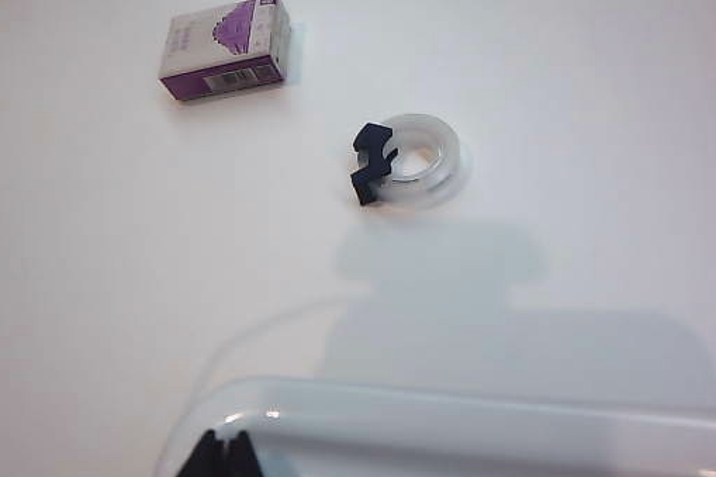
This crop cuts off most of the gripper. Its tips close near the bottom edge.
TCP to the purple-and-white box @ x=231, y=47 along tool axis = 12.3 inches.
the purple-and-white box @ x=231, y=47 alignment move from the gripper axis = Left: 1.2 inches and down: 1.4 inches.
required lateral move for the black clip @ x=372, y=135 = Right.
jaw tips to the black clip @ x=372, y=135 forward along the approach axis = 9.1 inches.
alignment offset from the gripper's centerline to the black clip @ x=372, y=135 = Right: 1.8 inches and down: 2.1 inches.
